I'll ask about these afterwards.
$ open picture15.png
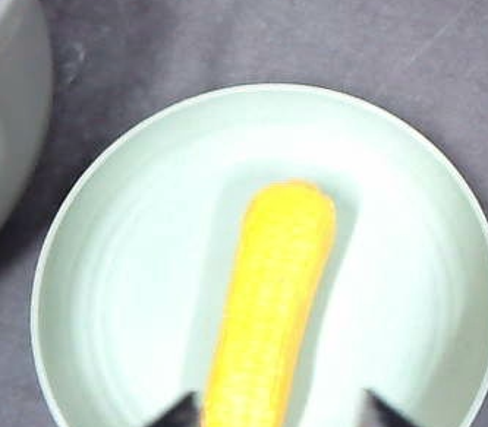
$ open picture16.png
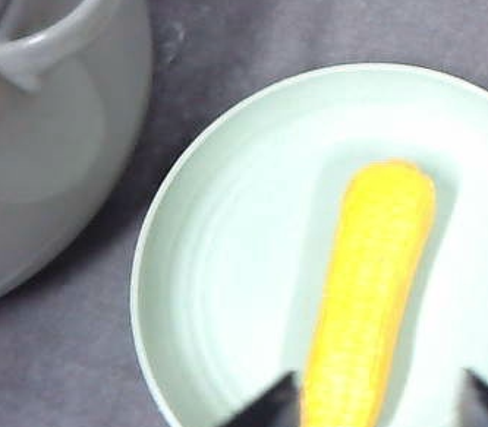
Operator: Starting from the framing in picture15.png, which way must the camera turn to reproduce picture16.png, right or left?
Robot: Left
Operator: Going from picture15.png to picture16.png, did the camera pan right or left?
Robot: Left
